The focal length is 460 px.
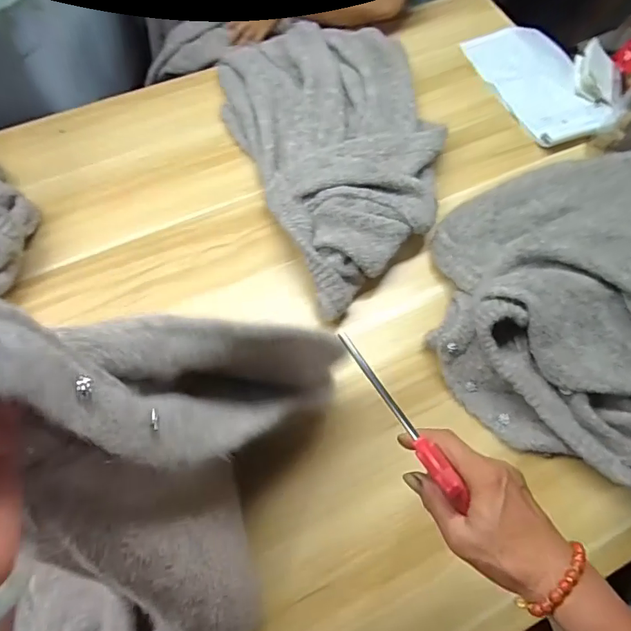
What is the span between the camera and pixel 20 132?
0.759 m

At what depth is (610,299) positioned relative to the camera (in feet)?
1.855

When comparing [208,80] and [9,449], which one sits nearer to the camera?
[9,449]

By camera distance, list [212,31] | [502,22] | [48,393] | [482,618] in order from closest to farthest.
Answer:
[48,393]
[482,618]
[502,22]
[212,31]

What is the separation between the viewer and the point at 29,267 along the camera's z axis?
67.7 cm

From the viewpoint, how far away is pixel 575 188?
69.4 cm

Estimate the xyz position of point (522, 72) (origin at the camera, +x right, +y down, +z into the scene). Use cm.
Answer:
(40.4, -47.4, 89.6)

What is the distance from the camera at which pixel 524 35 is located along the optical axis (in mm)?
934

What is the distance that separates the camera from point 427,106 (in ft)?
2.873

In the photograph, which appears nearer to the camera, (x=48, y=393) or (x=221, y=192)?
(x=48, y=393)

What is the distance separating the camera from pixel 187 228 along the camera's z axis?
0.737 meters

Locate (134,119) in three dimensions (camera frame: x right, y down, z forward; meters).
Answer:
(-0.324, -0.350, 0.821)

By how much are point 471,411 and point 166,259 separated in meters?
0.493

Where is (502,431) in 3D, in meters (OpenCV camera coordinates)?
(0.243, 0.151, 0.598)

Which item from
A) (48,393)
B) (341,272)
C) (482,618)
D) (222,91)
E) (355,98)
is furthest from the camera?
(222,91)

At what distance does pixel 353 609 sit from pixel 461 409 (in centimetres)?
27.2

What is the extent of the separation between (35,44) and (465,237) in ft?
3.181

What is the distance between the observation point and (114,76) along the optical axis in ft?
4.542

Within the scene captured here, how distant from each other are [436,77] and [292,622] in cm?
90.3

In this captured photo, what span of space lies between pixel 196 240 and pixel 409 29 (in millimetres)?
700

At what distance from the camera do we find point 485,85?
0.845 m

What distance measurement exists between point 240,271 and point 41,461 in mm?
450

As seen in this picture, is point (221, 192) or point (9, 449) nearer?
point (9, 449)
